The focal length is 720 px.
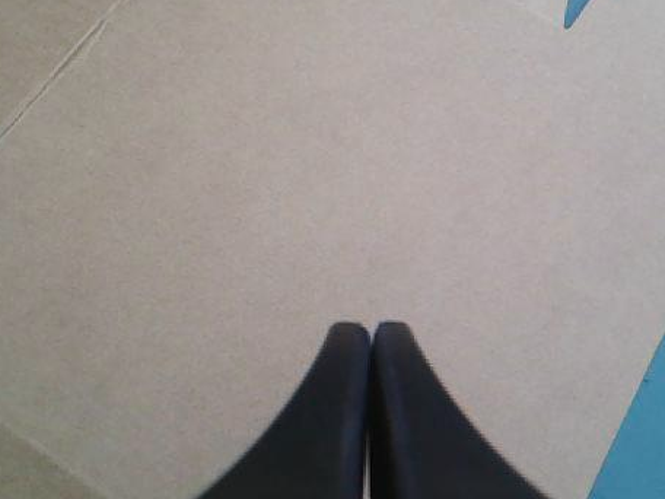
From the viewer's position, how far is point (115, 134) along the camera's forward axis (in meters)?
0.319

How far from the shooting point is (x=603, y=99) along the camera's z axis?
0.328m

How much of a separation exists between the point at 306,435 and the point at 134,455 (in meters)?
0.222

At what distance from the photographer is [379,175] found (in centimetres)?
31.7

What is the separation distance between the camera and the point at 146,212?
31.1cm

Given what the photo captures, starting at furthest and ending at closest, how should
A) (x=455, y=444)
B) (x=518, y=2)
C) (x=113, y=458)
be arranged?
(x=518, y=2), (x=113, y=458), (x=455, y=444)

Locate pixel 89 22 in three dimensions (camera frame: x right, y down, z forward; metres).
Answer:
(-0.112, -0.105, 0.332)

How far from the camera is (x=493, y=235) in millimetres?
312

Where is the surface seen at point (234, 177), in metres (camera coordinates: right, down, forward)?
(-0.043, -0.032, 0.316)

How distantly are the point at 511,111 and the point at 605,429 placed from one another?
0.141 m

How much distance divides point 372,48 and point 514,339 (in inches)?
5.76

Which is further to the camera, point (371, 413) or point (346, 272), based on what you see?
point (346, 272)

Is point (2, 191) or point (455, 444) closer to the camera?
point (455, 444)

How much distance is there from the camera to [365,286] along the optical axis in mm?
306

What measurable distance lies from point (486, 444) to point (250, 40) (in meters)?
0.279

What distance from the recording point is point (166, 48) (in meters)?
0.330

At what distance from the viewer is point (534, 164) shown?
32.0 cm
